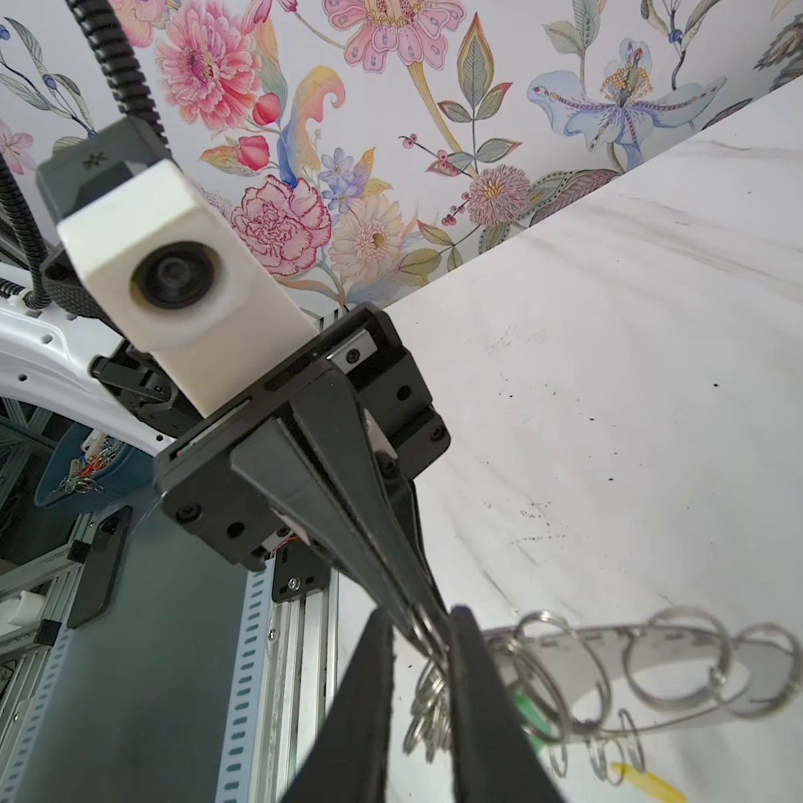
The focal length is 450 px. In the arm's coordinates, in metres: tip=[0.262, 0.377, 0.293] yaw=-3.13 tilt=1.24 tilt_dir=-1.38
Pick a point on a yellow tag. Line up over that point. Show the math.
Yellow tag: at (640, 779)
Going straight down, the gripper lands at: (621, 743)
Gap right in the picture ≈ 0.005 m
Gap up in the picture ≈ -0.016 m
Picture right, in the arm's axes = (cos(yaw), sin(yaw)) = (cos(-3.13), sin(-3.13)) = (-1.000, -0.012)
Picture up, in the arm's axes = (-sin(yaw), cos(yaw)) = (0.012, -1.000)
Move = gap right × picture right + gap up × picture up = 0.005 × (-1.000, -0.012) + (-0.016) × (0.012, -1.000) = (-0.005, 0.016) m
New position = tip + move = (0.262, 0.377) + (-0.005, 0.016) = (0.257, 0.393) m
Length of the move = √((-0.005)² + 0.016²) = 0.017 m
Lined up to begin with (within 0.02 m)? 0.017 < 0.02, so yes
